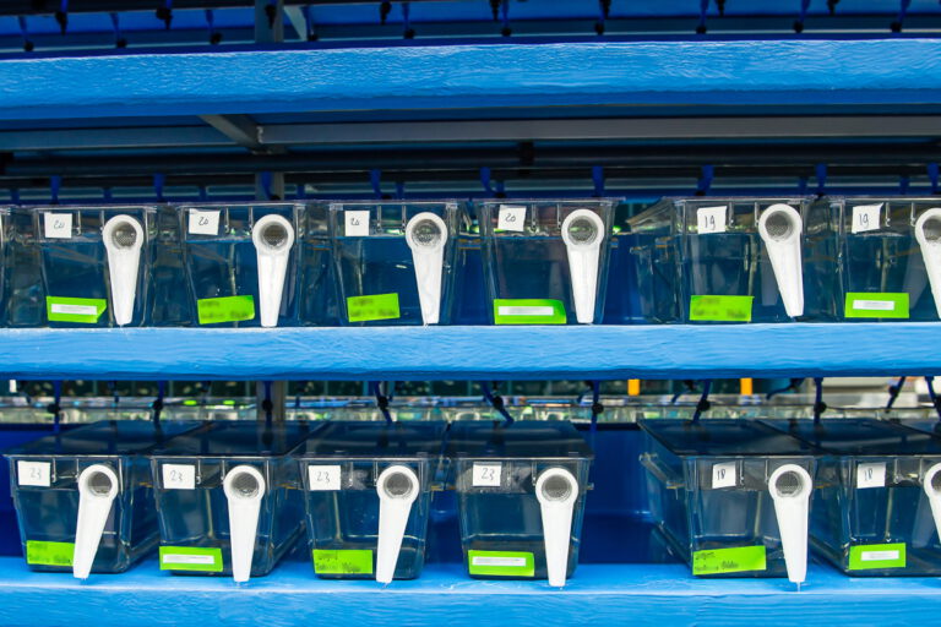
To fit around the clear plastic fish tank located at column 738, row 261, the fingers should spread 136 millimetres.
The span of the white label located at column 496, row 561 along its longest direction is 60 millimetres.
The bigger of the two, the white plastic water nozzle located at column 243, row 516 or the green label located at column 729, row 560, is the white plastic water nozzle.
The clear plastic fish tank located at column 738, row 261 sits 978 millimetres from the camera.
